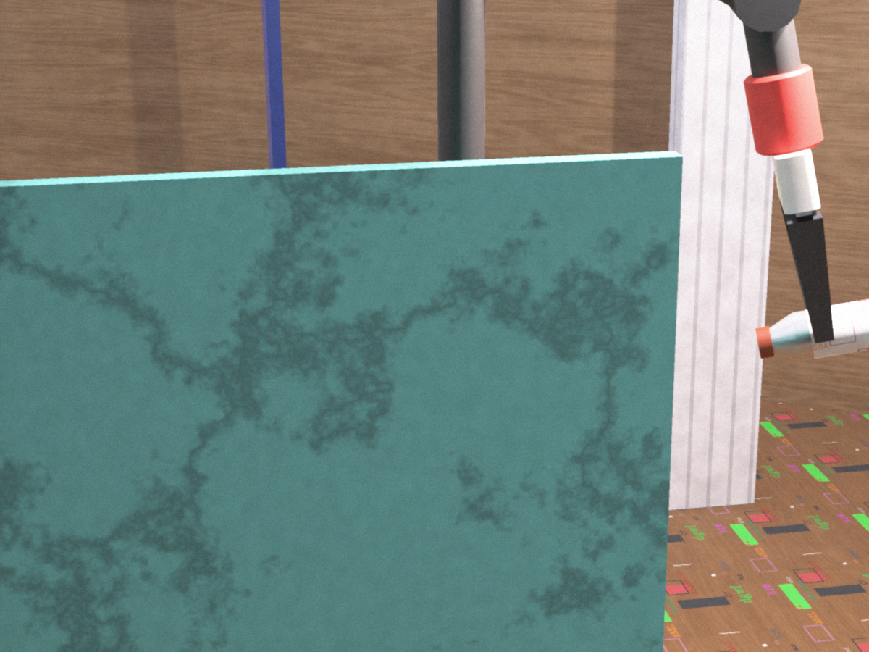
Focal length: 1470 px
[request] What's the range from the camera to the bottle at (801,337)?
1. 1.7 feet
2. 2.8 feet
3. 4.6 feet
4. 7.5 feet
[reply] 3
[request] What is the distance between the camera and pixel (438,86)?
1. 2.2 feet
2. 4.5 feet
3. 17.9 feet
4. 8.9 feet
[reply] 2
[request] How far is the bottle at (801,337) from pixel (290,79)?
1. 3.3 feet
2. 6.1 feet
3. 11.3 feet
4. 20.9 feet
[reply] 3
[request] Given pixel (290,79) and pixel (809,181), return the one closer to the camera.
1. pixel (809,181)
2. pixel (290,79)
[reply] 1
